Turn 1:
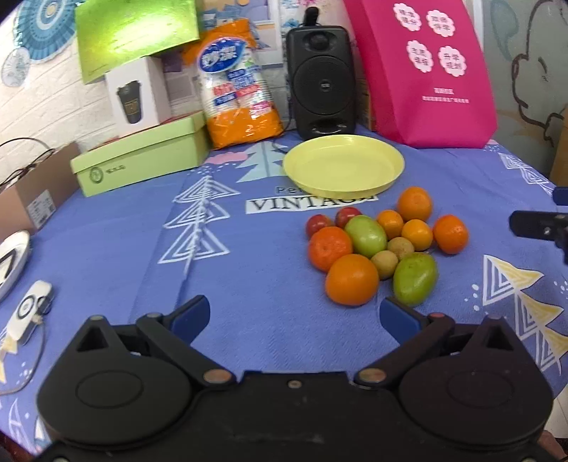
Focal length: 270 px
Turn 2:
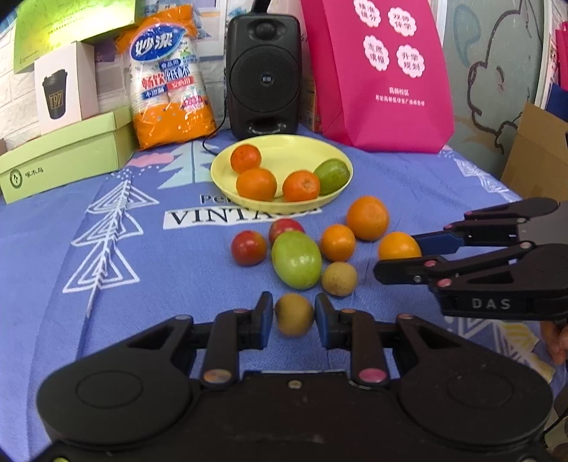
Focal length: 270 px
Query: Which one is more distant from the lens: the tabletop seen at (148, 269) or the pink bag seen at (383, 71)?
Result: the pink bag
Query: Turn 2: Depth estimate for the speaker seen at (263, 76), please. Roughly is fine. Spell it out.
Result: thirty-eight centimetres
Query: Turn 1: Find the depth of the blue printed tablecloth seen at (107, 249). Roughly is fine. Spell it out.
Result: twenty-nine centimetres
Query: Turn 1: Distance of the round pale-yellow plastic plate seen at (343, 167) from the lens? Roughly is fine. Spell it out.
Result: forty centimetres
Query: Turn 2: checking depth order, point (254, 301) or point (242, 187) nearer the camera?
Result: point (254, 301)
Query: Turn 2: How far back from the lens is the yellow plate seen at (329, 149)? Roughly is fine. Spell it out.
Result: thirty-eight centimetres
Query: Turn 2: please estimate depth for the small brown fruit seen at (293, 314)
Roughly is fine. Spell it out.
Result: fourteen centimetres
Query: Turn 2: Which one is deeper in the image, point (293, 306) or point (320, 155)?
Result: point (320, 155)
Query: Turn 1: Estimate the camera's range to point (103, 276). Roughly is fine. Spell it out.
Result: twenty-five centimetres
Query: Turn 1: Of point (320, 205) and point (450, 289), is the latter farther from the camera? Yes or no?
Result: no
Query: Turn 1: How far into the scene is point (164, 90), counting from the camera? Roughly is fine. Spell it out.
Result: forty-six centimetres
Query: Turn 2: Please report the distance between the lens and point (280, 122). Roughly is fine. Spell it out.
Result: forty-four centimetres
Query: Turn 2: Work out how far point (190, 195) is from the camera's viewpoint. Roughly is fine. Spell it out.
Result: thirty centimetres
